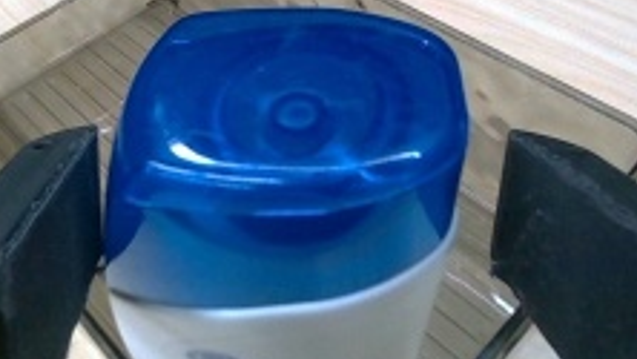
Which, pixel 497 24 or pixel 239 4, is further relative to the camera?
pixel 497 24

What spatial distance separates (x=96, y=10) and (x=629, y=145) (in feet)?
0.85

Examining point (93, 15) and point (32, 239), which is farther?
point (93, 15)

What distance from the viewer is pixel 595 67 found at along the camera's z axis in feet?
1.05

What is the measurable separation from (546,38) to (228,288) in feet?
0.93

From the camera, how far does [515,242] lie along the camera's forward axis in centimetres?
10.3

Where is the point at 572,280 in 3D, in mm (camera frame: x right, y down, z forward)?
(33, 13, 89)

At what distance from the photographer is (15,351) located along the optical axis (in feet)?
0.22

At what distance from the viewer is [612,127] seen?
201 mm

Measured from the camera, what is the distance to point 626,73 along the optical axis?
1.037ft

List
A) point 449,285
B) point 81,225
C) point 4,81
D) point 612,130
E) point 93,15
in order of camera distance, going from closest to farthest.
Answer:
point 81,225 → point 612,130 → point 449,285 → point 4,81 → point 93,15

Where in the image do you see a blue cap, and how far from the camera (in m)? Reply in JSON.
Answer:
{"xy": [282, 208], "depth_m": 0.089}

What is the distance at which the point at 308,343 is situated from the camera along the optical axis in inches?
4.01

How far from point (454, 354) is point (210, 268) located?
0.16m

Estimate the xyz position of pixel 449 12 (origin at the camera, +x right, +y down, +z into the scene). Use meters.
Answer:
(0.070, -0.091, 0.344)

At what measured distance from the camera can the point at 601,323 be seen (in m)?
0.08

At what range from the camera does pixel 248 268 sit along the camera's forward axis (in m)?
0.09

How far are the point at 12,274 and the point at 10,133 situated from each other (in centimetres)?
25.8
